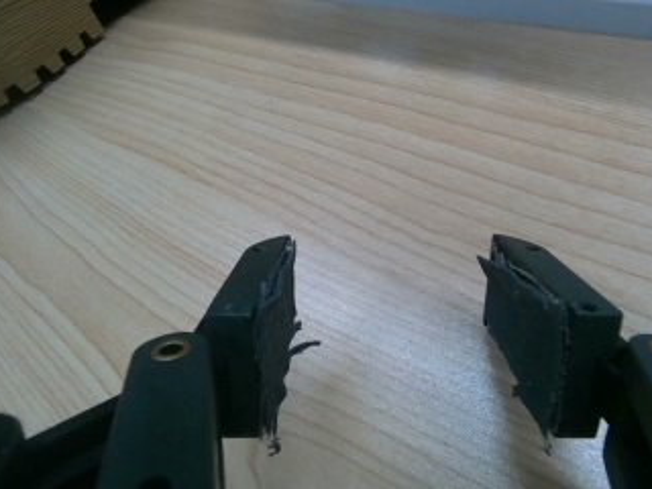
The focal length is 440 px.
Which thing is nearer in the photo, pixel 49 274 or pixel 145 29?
pixel 49 274

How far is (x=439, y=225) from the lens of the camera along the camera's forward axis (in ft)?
0.439

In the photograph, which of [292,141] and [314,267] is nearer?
[314,267]

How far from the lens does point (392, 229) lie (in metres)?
0.138

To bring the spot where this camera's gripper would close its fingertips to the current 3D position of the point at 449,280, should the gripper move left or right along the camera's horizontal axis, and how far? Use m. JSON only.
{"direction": "right", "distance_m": 0.019}

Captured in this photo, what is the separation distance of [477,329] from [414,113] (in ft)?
0.296

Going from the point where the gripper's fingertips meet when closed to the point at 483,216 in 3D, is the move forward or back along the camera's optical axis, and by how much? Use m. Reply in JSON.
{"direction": "forward", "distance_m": 0.020}

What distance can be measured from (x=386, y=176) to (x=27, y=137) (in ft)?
0.638

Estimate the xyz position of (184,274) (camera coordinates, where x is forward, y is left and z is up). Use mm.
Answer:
(151, 47, -10)

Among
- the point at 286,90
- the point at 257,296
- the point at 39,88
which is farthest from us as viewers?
the point at 39,88

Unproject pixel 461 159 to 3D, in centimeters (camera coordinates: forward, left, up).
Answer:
(14.6, -4.6, 2.8)

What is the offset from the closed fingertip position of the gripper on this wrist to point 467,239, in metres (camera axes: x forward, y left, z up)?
(0.017, -0.026, 0.008)

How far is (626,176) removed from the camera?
0.125 metres

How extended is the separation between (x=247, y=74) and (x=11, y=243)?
12.4 cm

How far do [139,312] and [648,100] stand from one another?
0.593 feet

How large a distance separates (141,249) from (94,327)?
3.1 centimetres

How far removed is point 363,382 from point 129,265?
96mm

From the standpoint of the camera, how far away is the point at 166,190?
0.179m

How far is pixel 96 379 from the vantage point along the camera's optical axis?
0.445 ft

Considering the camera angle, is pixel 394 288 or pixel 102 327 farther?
pixel 102 327

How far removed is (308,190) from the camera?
0.517 feet

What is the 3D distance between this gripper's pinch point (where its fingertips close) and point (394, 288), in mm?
16

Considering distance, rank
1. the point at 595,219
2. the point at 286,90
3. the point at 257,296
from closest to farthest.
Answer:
the point at 257,296, the point at 595,219, the point at 286,90

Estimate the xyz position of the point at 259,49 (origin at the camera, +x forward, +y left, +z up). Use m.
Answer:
(0.225, 0.033, 0.098)

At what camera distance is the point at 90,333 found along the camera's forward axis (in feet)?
0.481

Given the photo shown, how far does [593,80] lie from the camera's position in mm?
151

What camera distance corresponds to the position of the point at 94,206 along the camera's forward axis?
18.5 centimetres
